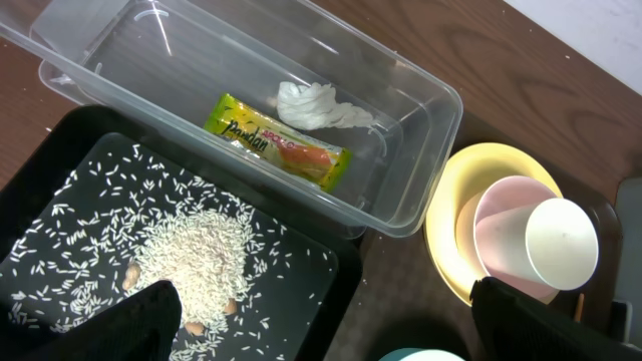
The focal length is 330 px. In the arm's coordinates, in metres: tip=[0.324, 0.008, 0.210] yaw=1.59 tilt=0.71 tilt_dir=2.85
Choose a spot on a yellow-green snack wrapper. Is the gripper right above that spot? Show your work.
Yellow-green snack wrapper: pixel (313, 159)
Going straight down, the gripper lands at: (261, 265)
Offset right in the image ≈ 0.042 m
Offset up in the image ≈ 0.098 m
Image right, in the arm's axes = (cos(yaw), sin(yaw)) = (cos(1.59), sin(1.59)) = (-0.019, 1.000)
Image up, in the arm's axes = (-sin(yaw), cos(yaw)) = (-1.000, -0.019)
Move = offset right * image right + offset up * image up = 0.042 * (-0.019, 1.000) + 0.098 * (-1.000, -0.019) = (-0.099, 0.040) m
Goal = tip + move = (0.324, 0.008) + (-0.099, 0.040) = (0.225, 0.048) m
Distance to move = sqrt((-0.099)^2 + 0.040^2) = 0.107 m
Lined up (within 0.02 m)? 0.107 >= 0.02, so no
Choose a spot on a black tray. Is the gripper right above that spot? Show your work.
Black tray: pixel (65, 153)
Going straight down, the gripper lands at: (261, 265)
Offset right in the image ≈ -0.167 m
Offset up in the image ≈ 0.090 m
Image right, in the arm's axes = (cos(yaw), sin(yaw)) = (cos(1.59), sin(1.59)) = (-0.019, 1.000)
Image up, in the arm's axes = (-sin(yaw), cos(yaw)) = (-1.000, -0.019)
Move = offset right * image right + offset up * image up = -0.167 * (-0.019, 1.000) + 0.090 * (-1.000, -0.019) = (-0.087, -0.169) m
Goal = tip + move = (0.324, 0.008) + (-0.087, -0.169) = (0.237, -0.161) m
Distance to move = sqrt((-0.087)^2 + (-0.169)^2) = 0.190 m
Lined up (within 0.02 m)? 0.190 >= 0.02, so no
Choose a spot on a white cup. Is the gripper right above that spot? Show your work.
White cup: pixel (538, 237)
Going straight down, the gripper lands at: (261, 265)
Offset right in the image ≈ 0.222 m
Offset up in the image ≈ 0.027 m
Image right, in the arm's axes = (cos(yaw), sin(yaw)) = (cos(1.59), sin(1.59)) = (-0.019, 1.000)
Image up, in the arm's axes = (-sin(yaw), cos(yaw)) = (-1.000, -0.019)
Move = offset right * image right + offset up * image up = 0.222 * (-0.019, 1.000) + 0.027 * (-1.000, -0.019) = (-0.031, 0.221) m
Goal = tip + move = (0.324, 0.008) + (-0.031, 0.221) = (0.293, 0.229) m
Distance to move = sqrt((-0.031)^2 + 0.221^2) = 0.223 m
Lined up (within 0.02 m)? 0.223 >= 0.02, so no
